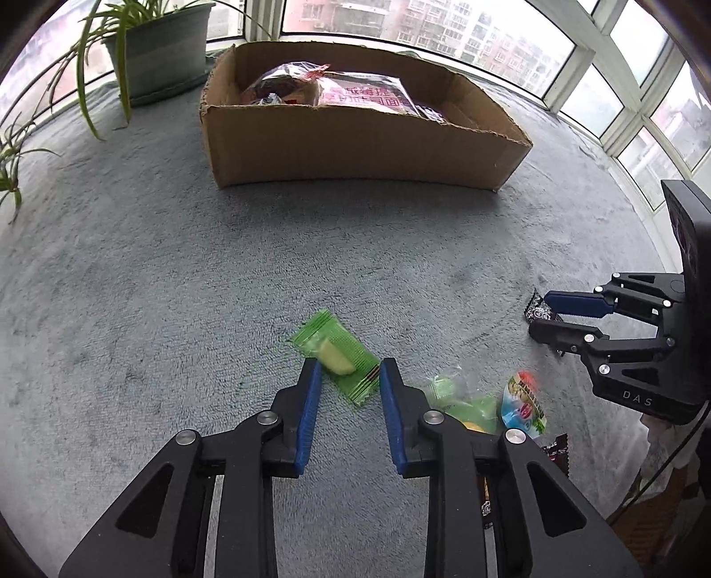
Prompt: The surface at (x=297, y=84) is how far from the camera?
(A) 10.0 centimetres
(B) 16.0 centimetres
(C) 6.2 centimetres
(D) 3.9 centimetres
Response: B

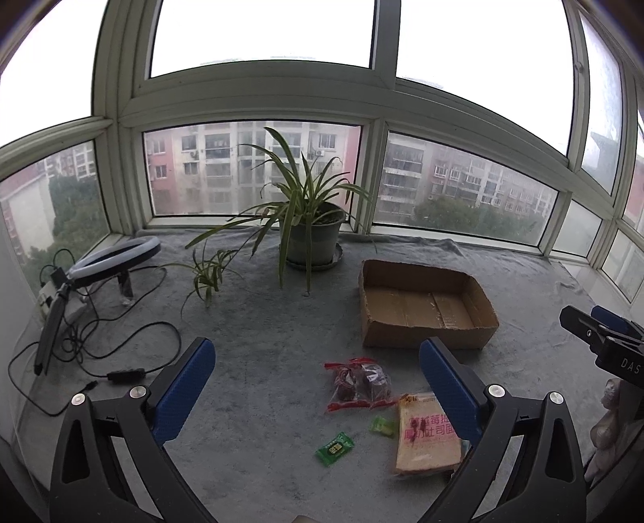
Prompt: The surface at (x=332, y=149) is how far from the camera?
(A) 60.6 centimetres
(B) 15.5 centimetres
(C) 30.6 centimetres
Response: A

